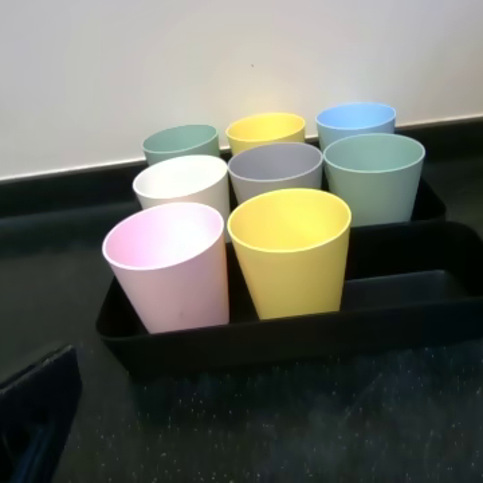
(1) On screen, is the mint cup at 372,161 positioned down or up compared with the pink cup at 163,246?
Solution: Up.
(2) With the black tray at 428,279 as the reference, is the yellow cup at 289,226 to its left or right in the image?
Solution: Left.
(3) From this view, does the mint cup at 372,161 appear narrower than 1.7 in? Return a boolean.
Solution: False
(4) Moving the yellow cup at 289,226 horizontally to reach the pink cup at 163,246: right or left?
Solution: Left.
(5) In terms of width, is the yellow cup at 289,226 smaller than 4.8 in? Return a boolean.
Solution: True
(6) Does the pink cup at 163,246 measure less than 6.1 in in width? Return a boolean.
Solution: True
